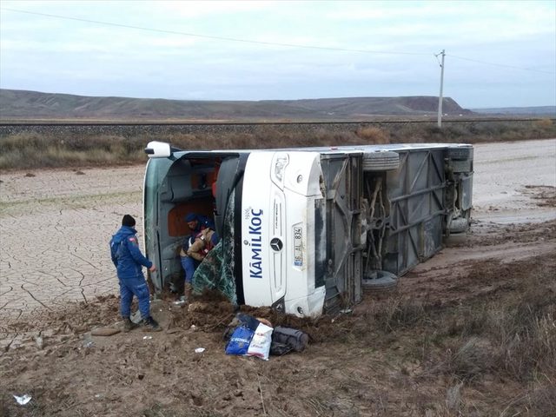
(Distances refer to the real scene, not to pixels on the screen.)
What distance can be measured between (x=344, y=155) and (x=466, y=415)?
11.2 ft

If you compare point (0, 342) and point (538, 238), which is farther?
point (538, 238)

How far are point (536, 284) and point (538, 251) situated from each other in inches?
122

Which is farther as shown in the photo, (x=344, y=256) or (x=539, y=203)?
(x=539, y=203)

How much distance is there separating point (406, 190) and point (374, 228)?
4.57ft

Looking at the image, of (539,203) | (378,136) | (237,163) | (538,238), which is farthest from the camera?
(378,136)

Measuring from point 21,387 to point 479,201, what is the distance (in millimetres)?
14522

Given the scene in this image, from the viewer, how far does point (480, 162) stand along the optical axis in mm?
28828

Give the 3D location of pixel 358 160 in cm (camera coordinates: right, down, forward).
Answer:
(99, -59, 765)

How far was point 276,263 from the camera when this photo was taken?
6551mm

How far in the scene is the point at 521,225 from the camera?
45.6 ft

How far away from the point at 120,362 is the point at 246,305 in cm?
147

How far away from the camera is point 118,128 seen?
32.0m

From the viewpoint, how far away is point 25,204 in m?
16.0

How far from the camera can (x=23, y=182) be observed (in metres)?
19.3

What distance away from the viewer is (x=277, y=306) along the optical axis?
260 inches

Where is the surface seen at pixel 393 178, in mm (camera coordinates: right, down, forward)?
(1592, -415, 8609)

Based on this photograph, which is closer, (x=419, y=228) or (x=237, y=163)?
(x=237, y=163)

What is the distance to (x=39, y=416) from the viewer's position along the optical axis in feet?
16.4

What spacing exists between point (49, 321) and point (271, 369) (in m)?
3.17

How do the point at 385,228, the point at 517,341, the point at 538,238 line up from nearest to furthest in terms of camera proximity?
the point at 517,341, the point at 385,228, the point at 538,238

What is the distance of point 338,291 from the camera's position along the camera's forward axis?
7.14 metres

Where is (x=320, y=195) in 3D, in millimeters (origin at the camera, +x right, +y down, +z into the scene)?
(443, -132, 6543)
